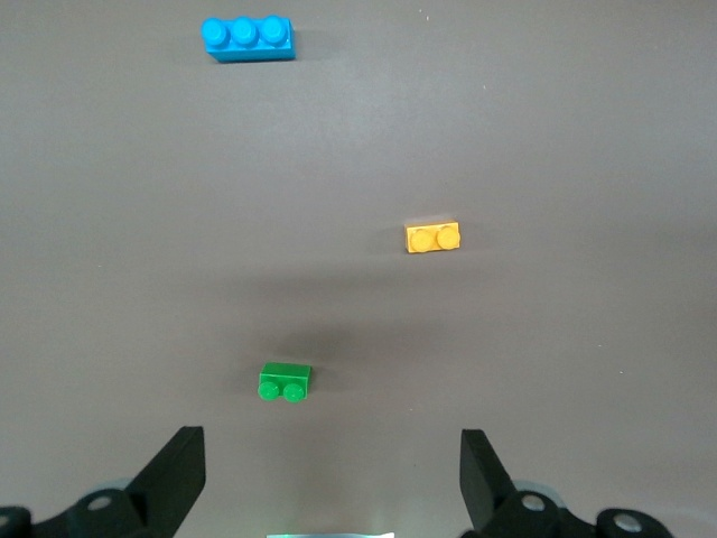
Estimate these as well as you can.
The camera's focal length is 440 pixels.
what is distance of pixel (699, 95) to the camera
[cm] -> 52.7cm
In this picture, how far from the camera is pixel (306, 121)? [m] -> 0.528m
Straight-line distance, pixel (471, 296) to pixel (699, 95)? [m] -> 0.368m
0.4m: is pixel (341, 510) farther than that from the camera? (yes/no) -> Yes
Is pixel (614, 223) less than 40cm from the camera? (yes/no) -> No
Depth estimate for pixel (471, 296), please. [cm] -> 58.1cm
